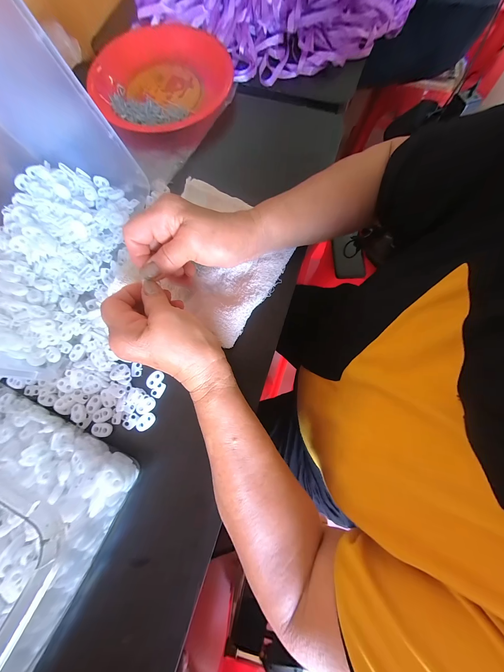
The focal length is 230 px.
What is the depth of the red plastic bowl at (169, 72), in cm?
36.9
